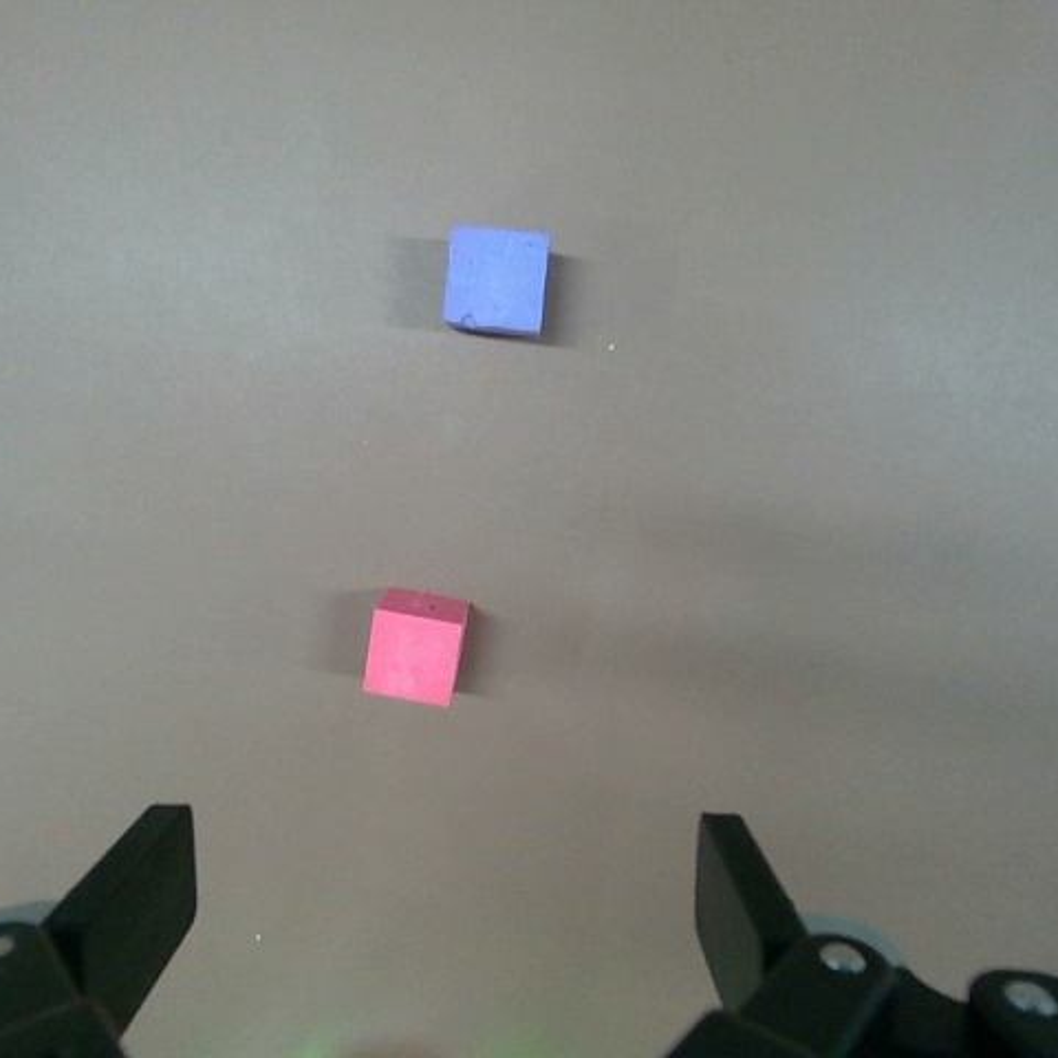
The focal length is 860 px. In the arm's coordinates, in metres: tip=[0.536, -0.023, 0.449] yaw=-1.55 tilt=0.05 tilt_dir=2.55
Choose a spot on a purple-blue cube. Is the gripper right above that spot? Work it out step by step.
Purple-blue cube: at (497, 285)
Spot straight below the gripper: (506, 542)
Error right in the image ≈ -0.001 m
Error up in the image ≈ 0.169 m
Image right, in the arm's axes = (cos(yaw), sin(yaw)) = (cos(-1.55), sin(-1.55)) = (0.021, -1.000)
Image up, in the arm's axes = (-sin(yaw), cos(yaw)) = (1.000, 0.021)
Move = error right × image right + error up × image up = -0.001 × (0.021, -1.000) + 0.169 × (1.000, 0.021) = (0.169, 0.005) m
Target = tip + move = (0.536, -0.023) + (0.169, 0.005) = (0.705, -0.018) m
Distance to move = √(0.169² + 0.005²) = 0.169 m
Lined up (within 0.02 m)? 0.169 ≥ 0.02, so no
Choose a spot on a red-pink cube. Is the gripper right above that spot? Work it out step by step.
Red-pink cube: at (417, 627)
Spot straight below the gripper: (506, 542)
Error right in the image ≈ -0.058 m
Error up in the image ≈ -0.049 m
Image right, in the arm's axes = (cos(yaw), sin(yaw)) = (cos(-1.55), sin(-1.55)) = (0.021, -1.000)
Image up, in the arm's axes = (-sin(yaw), cos(yaw)) = (1.000, 0.021)
Move = error right × image right + error up × image up = -0.058 × (0.021, -1.000) + (-0.049) × (1.000, 0.021) = (-0.050, 0.057) m
Target = tip + move = (0.536, -0.023) + (-0.050, 0.057) = (0.486, 0.034) m
Distance to move = √((-0.050)² + 0.057²) = 0.076 m
Lined up (within 0.02 m)? 0.076 ≥ 0.02, so no
